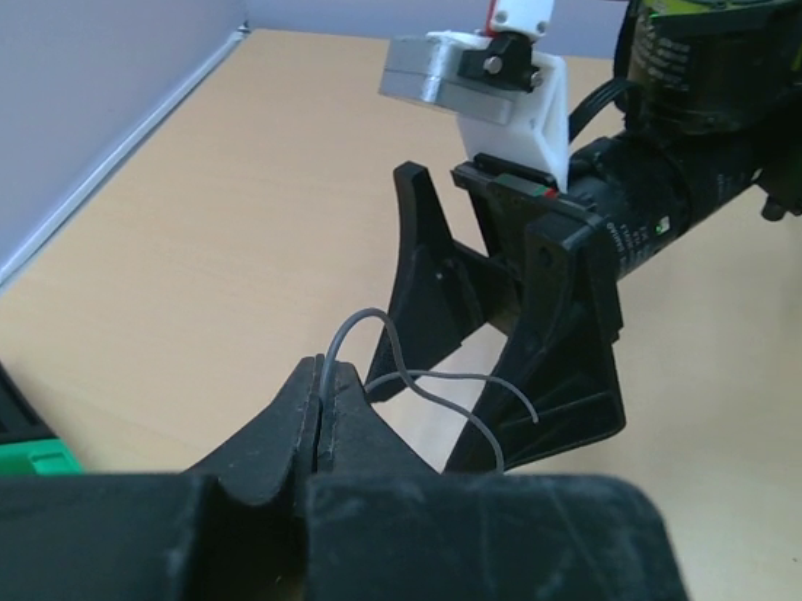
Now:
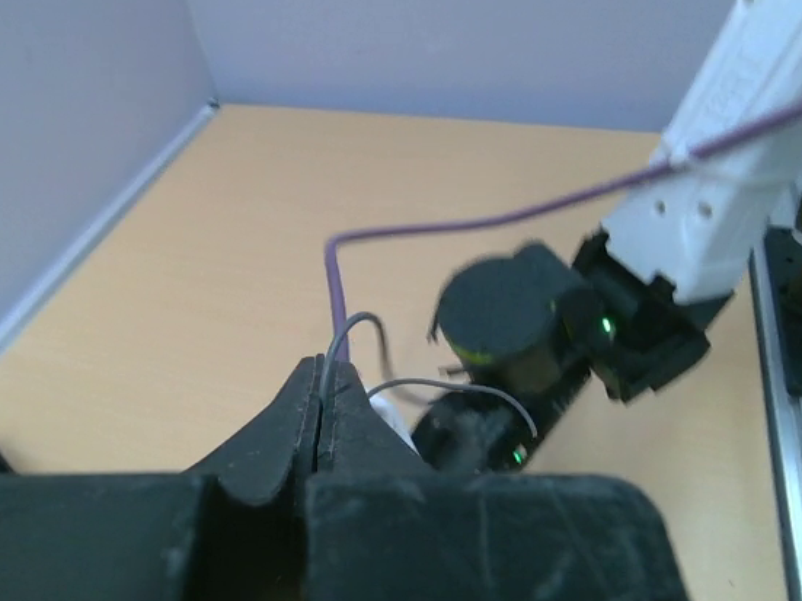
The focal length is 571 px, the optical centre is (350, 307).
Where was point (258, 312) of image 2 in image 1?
[283, 246]
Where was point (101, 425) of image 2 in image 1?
[115, 356]
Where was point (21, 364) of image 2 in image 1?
[35, 290]
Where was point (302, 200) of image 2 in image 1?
[334, 131]
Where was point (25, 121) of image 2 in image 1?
[42, 31]
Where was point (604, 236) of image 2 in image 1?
moved
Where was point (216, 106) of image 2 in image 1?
[245, 32]
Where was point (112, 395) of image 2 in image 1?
[128, 325]
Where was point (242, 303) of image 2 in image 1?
[267, 236]
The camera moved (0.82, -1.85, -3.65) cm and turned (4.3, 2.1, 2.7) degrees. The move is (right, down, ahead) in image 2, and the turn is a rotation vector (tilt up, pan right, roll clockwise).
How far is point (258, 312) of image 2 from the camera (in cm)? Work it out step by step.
Same point in image 1: (283, 246)
Lens distortion: small
With the camera's turn undone = (283, 246) rotated by (-4.3, -2.1, -2.7) degrees = (260, 293)
Disparity in y = 293 - 312 = -19 px
Pixels from centre = 293 - 307 = -14 px
Depth = (focal length * move down - pixels from centre * move ahead) / disparity = (571 * (-1.85) - (-14) * (-3.65)) / (-19) = (-1056.35 - 51.1) / (-19) = -1107.45 / (-19) = 58.3 cm
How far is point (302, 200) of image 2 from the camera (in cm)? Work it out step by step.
Same point in image 1: (334, 131)
Lens distortion: small
With the camera's turn undone = (334, 131) rotated by (-4.3, -2.1, -2.7) degrees = (306, 178)
Disparity in y = 178 - 200 = -22 px
Pixels from centre = 178 - 307 = -129 px
Depth = (focal length * move down - pixels from centre * move ahead) / disparity = (571 * (-1.85) - (-129) * (-3.65)) / (-22) = (-1056.35 - 470.85) / (-22) = -1527.2 / (-22) = 69.4 cm
